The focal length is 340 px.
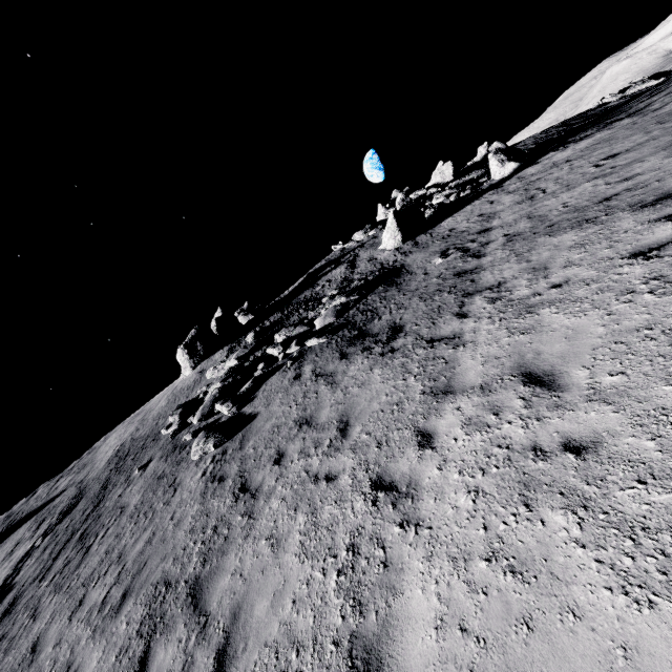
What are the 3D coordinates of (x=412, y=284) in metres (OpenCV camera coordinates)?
(3.09, -2.11, 13.66)

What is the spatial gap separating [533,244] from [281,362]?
993cm

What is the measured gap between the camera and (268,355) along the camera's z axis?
16391mm

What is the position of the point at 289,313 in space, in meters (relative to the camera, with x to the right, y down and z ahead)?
(-2.86, -1.38, 20.58)

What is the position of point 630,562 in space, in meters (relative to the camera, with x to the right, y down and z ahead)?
(2.27, 1.74, 2.59)

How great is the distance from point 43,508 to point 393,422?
19276mm

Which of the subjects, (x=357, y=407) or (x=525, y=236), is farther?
(x=525, y=236)

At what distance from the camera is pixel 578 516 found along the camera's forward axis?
310 cm

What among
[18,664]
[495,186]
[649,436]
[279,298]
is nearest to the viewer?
[649,436]

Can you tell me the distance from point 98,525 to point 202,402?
5552 mm

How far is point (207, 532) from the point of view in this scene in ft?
24.2

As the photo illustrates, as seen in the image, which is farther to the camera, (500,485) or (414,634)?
(500,485)

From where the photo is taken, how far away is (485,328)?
7.26 m

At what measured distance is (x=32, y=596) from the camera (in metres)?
9.87

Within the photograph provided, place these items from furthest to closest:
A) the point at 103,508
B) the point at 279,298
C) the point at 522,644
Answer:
the point at 279,298 → the point at 103,508 → the point at 522,644

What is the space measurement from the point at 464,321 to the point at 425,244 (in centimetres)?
1089

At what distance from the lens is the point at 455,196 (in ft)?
77.8

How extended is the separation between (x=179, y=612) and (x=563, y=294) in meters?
8.97

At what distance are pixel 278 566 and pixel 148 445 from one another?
41.1ft

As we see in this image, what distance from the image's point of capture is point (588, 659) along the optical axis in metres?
2.33

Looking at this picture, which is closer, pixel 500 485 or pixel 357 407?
pixel 500 485

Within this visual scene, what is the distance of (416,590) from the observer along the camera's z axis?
362 centimetres

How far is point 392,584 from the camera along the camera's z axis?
389cm
